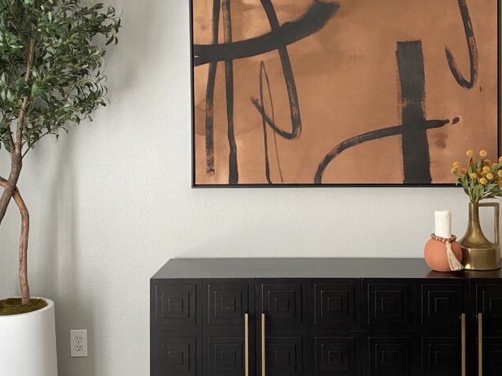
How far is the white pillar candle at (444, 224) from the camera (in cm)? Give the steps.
Edge pixels: (443, 210), (443, 238)
True size ≈ 10.8 cm
Apparent size = 238 - 210 = 28 px
Focal length ≈ 640 px
Depth = focal length · true size / apparent size = 640 · 10.8 / 28 = 246.9 cm
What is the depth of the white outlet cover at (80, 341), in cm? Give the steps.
Edge pixels: (79, 329), (79, 357)
True size ≈ 12.3 cm
Apparent size = 357 - 329 = 28 px
Depth = focal length · true size / apparent size = 640 · 12.3 / 28 = 281.1 cm
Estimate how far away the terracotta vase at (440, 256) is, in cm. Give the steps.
Edge pixels: (423, 254), (461, 254)
True size ≈ 14.4 cm
Apparent size = 461 - 423 = 38 px
Depth = focal length · true size / apparent size = 640 · 14.4 / 38 = 242.5 cm
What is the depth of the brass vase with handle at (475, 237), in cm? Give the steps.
Edge pixels: (480, 201), (481, 271)
True size ≈ 26.9 cm
Apparent size = √((481 - 480)² + (271 - 201)²) = 70 px
Depth = focal length · true size / apparent size = 640 · 26.9 / 70 = 245.9 cm
